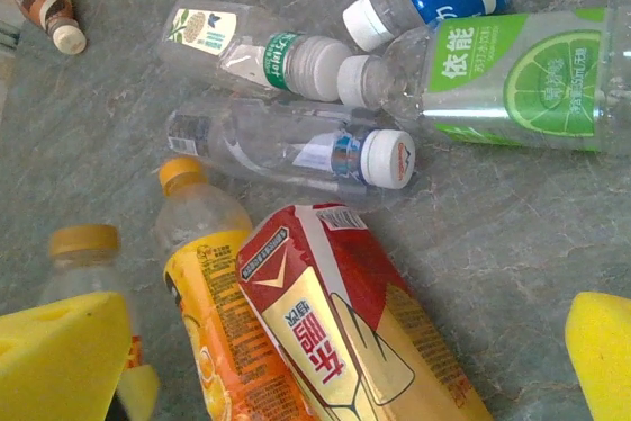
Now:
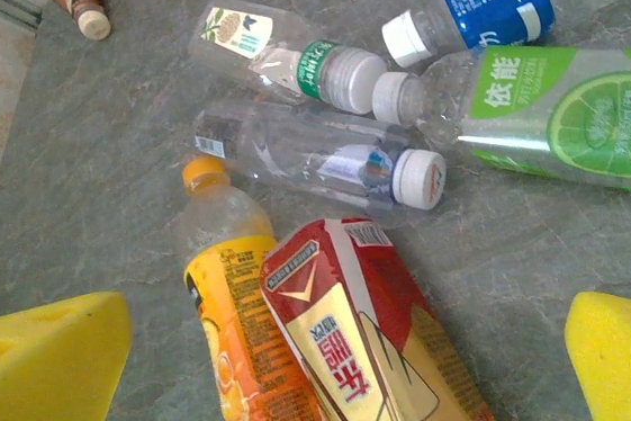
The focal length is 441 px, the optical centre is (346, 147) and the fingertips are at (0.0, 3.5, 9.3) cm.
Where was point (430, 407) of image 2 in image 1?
[406, 381]
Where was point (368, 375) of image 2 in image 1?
[342, 355]
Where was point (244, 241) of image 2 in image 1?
[220, 236]
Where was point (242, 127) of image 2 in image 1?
[212, 124]
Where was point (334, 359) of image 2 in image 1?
[309, 342]
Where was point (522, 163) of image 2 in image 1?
[485, 133]
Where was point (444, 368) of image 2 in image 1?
[421, 343]
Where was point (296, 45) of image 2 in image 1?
[261, 38]
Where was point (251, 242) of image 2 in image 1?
[227, 237]
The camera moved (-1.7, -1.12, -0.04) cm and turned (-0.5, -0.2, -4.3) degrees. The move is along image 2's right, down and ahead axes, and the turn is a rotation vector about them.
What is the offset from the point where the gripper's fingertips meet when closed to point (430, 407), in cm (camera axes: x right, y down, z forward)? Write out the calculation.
Match in image 1: (406, 381)
Lens distortion: small
Corrected for the turn = (406, 381) rotated by (0.5, 0.2, 4.3) degrees = (390, 380)
Parallax in x = 390 − 430 = -40 px
Pixels from centre = 390 − 346 = 44 px
Depth = (focal length × move right − pixels from centre × move ahead) / parallax = (441 × (-1.7) − 44 × (-0.04)) / (-40) = (-749.7 − (-1.76)) / (-40) = -747.94 / (-40) = 18.7 cm
Right of the camera = (x − centre x) × depth / focal length = (430 − 346) × 18.7 / 441 = 3.6 cm
Down from the camera = (y − centre y) × depth / focal length = (407 − 147) × 18.7 / 441 = 11.0 cm
From the fingertips = (right, down, depth) − fingertips = (3.6, 11.0, 18.7) − (0.0, 3.5, 9.3) = (3.6, 7.5, 9.4) cm
If I closed now, would that point be between the fingertips? no
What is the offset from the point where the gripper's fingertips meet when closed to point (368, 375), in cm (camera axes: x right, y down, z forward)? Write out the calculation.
Match in image 1: (342, 355)
Lens distortion: small
Corrected for the turn = (342, 355) rotated by (0.5, 0.2, 4.3) degrees = (328, 349)
Parallax in x = 328 − 368 = -40 px
Pixels from centre = 328 − 346 = -18 px
Depth = (focal length × move right − pixels from centre × move ahead) / parallax = (441 × (-1.7) − (-18) × (-0.04)) / (-40) = (-749.7 − 0.72) / (-40) = -750.42 / (-40) = 18.8 cm
Right of the camera = (x − centre x) × depth / focal length = (368 − 346) × 18.8 / 441 = 0.9 cm
Down from the camera = (y − centre y) × depth / focal length = (375 − 147) × 18.8 / 441 = 9.7 cm
From the fingertips = (right, down, depth) − fingertips = (0.9, 9.7, 18.8) − (0.0, 3.5, 9.3) = (0.9, 6.2, 9.5) cm
If I closed now, would that point be between the fingertips? no
